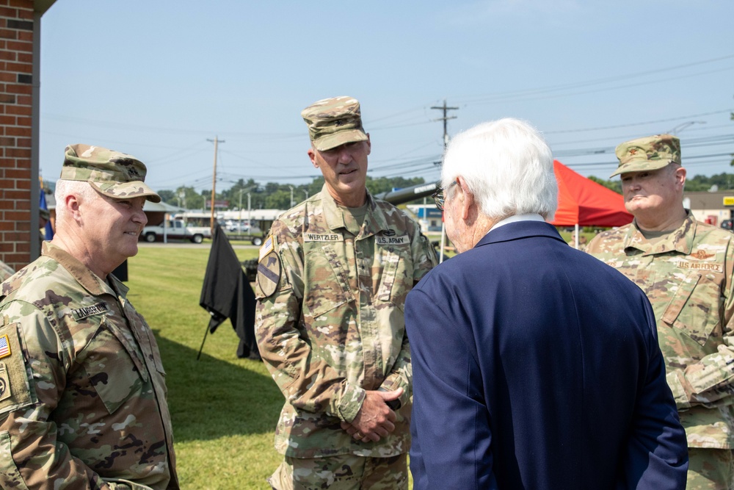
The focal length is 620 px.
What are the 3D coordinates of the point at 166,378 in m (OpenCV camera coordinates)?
(-2.52, 1.68, 7.82)

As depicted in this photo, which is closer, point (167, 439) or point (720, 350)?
point (167, 439)

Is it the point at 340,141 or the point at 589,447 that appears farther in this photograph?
the point at 340,141

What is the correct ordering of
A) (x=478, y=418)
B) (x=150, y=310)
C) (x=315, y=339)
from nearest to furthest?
(x=478, y=418)
(x=315, y=339)
(x=150, y=310)

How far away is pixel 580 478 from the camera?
1.63 m

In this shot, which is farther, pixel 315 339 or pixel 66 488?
pixel 315 339

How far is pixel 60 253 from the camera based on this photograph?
7.16ft

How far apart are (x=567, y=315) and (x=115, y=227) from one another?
161 cm

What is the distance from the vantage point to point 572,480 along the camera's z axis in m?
1.61

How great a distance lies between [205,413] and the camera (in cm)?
664

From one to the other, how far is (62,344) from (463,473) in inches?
52.1

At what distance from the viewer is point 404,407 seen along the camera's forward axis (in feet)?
9.39

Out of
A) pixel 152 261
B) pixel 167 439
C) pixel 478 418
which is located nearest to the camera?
pixel 478 418

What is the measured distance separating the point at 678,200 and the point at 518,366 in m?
2.34

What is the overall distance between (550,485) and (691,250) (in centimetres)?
213

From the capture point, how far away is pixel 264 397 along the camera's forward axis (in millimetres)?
7363

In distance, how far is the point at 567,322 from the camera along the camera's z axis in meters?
1.58

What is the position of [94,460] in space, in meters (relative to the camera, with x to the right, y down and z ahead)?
(-0.90, 0.71, 2.05)

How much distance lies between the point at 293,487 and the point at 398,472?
19.9 inches

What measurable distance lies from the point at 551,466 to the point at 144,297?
14.9 m

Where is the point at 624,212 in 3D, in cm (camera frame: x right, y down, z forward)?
(471, -59, 1136)

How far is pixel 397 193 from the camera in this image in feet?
53.9

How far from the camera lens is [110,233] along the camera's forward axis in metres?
2.27
